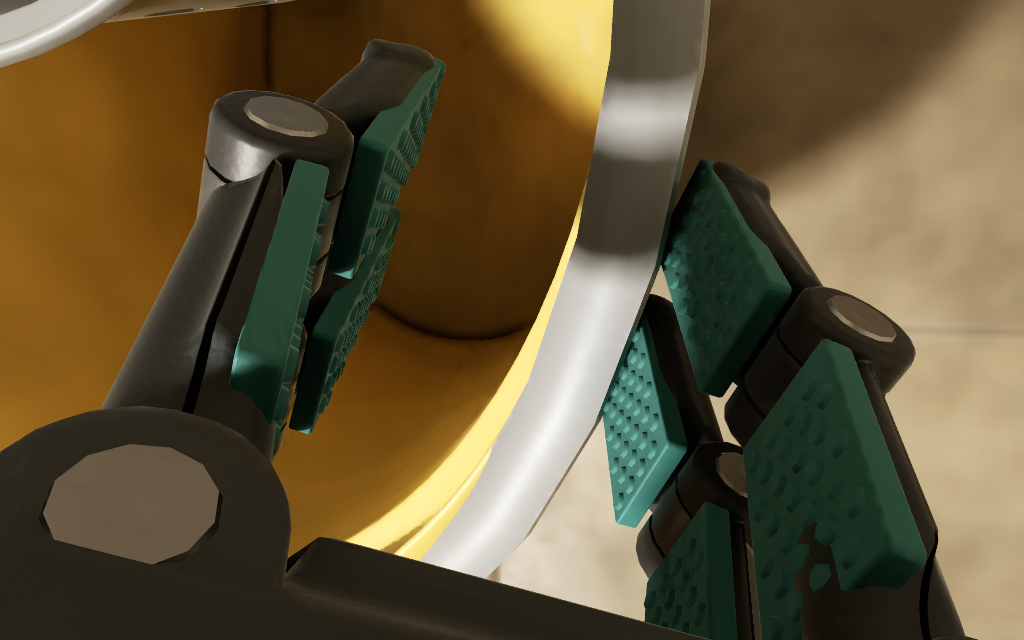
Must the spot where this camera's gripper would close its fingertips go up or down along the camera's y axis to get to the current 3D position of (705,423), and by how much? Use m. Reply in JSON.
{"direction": "down", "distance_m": 0.025}

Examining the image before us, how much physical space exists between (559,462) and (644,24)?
83 mm

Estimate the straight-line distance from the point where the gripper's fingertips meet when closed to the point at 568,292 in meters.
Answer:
0.013

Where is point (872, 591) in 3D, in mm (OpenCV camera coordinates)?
(30, 23, 61)

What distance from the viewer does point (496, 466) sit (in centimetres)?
15.2

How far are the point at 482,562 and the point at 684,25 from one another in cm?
11.4

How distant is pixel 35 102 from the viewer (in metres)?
0.298

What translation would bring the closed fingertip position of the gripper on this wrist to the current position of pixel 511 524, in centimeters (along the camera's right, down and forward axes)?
(-0.3, 5.2, 2.4)

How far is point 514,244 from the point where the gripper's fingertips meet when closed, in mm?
292

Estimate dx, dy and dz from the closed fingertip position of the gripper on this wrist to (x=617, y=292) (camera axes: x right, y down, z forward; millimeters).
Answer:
(17, 4, 4)

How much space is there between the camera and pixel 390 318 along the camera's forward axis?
0.441m

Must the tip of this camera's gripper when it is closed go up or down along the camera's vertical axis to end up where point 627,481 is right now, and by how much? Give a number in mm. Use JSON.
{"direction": "down", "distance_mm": 35}

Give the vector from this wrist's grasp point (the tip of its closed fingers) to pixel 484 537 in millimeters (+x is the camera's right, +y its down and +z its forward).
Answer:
(-8, 55, 27)

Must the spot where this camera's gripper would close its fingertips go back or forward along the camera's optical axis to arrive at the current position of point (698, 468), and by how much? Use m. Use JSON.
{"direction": "back", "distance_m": 0.021}

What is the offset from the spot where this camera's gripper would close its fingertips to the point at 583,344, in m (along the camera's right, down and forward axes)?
(0.011, 0.013, 0.009)

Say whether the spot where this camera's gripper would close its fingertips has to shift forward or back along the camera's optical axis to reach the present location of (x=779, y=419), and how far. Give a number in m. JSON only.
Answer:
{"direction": "back", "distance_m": 0.040}

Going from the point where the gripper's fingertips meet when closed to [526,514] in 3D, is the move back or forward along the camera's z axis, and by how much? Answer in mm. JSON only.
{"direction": "forward", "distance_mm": 23}

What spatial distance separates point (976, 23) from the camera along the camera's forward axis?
1.143 ft

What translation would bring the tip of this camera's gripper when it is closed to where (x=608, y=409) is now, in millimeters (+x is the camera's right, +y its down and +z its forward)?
(16, 26, 11)
